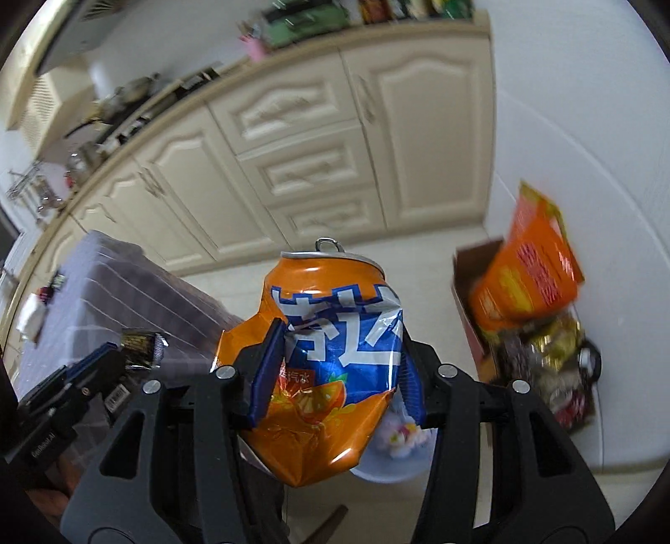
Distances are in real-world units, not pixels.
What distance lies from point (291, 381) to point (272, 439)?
1.18 inches

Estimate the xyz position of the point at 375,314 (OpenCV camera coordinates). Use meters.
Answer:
(0.015, 0.021, 0.097)

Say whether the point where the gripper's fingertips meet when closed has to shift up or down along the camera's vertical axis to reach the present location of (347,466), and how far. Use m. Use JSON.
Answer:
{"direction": "down", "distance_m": 0.033}

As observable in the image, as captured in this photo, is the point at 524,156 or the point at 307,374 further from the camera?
the point at 524,156

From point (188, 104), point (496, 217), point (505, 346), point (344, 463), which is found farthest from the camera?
point (496, 217)

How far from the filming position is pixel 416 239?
3.339 ft

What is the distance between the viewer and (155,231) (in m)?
1.01

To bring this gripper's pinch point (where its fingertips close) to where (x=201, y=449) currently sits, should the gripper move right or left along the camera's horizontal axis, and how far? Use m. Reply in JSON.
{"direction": "left", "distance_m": 0.035}

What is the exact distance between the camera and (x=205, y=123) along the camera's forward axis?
63.8cm

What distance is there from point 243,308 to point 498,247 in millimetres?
1010

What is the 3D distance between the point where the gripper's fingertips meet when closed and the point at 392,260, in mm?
890

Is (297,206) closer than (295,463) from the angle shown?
No

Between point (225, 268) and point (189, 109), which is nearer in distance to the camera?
point (189, 109)

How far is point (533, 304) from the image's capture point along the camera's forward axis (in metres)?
0.47

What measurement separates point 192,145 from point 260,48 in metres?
0.51

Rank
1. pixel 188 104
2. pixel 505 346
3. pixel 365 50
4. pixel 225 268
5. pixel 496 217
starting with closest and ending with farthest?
1. pixel 505 346
2. pixel 365 50
3. pixel 188 104
4. pixel 496 217
5. pixel 225 268

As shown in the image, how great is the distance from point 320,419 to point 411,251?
95.8 centimetres

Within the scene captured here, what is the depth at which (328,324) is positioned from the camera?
10.3 cm

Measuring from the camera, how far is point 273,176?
0.81 m

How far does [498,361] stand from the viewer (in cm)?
43.2

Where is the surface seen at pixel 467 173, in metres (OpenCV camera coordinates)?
(0.444, -0.289, 0.765)

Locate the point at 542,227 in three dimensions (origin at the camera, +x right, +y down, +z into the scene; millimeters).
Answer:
(470, -72, 452)

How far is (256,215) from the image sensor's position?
94.4 centimetres

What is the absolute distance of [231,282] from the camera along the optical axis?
116.3 cm

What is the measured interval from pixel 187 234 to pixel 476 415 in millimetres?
1214

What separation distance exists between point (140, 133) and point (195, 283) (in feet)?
2.77

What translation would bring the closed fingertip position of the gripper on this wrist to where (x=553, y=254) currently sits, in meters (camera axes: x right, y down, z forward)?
(0.478, -0.045, 0.293)
